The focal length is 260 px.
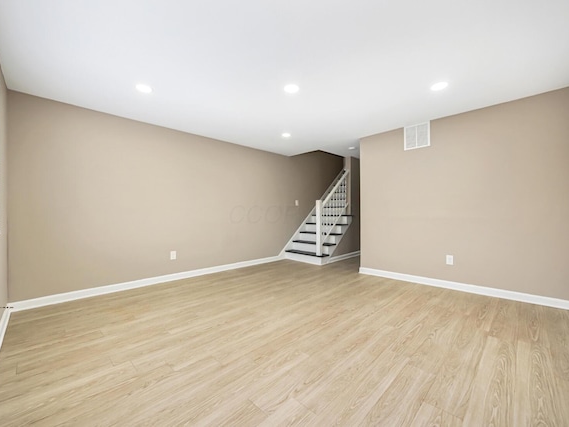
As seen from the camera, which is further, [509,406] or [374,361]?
[374,361]

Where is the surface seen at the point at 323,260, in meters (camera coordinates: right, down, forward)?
(0.77, 0.92, 5.10)

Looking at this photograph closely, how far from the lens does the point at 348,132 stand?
4.08m

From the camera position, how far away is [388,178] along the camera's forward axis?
404 centimetres

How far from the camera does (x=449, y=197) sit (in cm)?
341

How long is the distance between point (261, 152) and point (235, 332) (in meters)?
3.75

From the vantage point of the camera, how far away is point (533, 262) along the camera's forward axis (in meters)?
2.81

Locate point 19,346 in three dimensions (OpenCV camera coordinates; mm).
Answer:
(-2049, 1030, 2085)

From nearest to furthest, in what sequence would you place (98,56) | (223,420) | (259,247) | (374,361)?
(223,420)
(374,361)
(98,56)
(259,247)

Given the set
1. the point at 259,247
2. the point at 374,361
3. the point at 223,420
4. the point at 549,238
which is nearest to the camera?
the point at 223,420

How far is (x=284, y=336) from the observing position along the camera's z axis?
2187 mm

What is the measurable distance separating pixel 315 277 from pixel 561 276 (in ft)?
9.34

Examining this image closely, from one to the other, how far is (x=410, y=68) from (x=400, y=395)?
2.49 m

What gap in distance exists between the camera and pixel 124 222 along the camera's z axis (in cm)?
357

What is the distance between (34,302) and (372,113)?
14.6 ft

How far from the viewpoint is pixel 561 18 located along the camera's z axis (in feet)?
5.45

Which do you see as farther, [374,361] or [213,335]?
[213,335]

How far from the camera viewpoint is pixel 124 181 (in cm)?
356

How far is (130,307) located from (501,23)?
4.08 meters

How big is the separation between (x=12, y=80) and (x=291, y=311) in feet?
11.6

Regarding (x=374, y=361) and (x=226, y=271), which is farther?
(x=226, y=271)

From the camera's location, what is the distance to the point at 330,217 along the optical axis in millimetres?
6028

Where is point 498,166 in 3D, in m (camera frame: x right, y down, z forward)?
(2.55, -0.56, 3.03)
